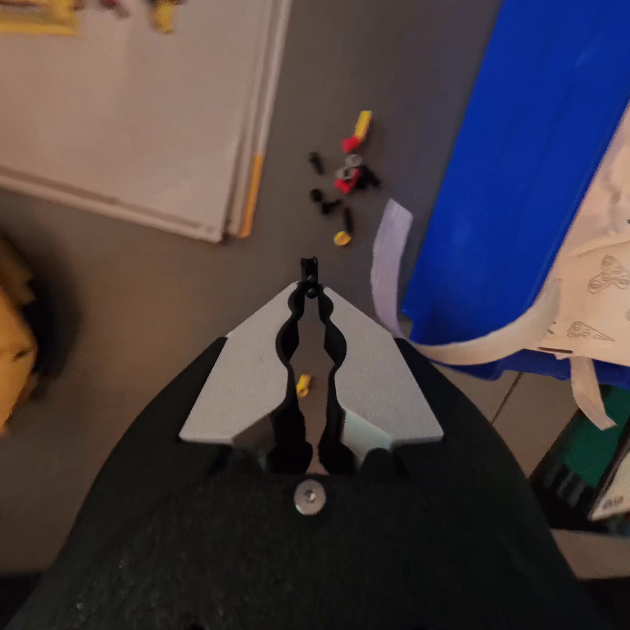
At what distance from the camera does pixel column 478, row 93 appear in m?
Roughly 0.164 m.
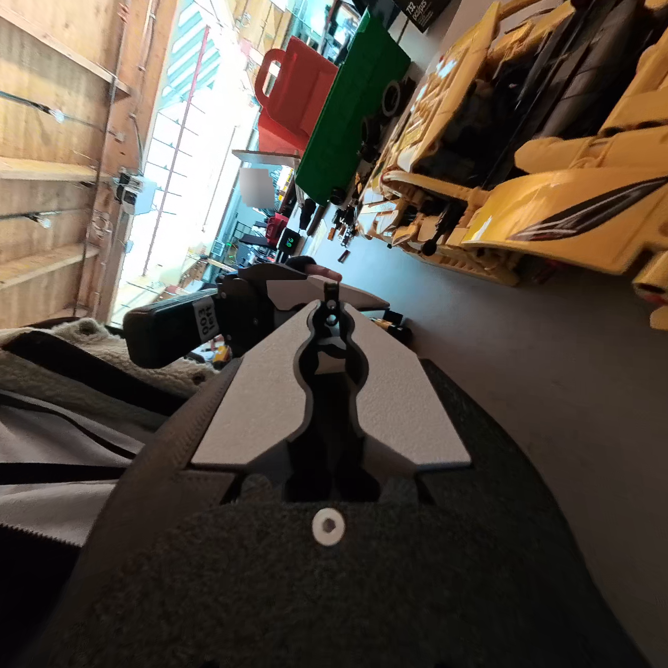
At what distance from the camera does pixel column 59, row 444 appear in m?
Roughly 0.250 m.
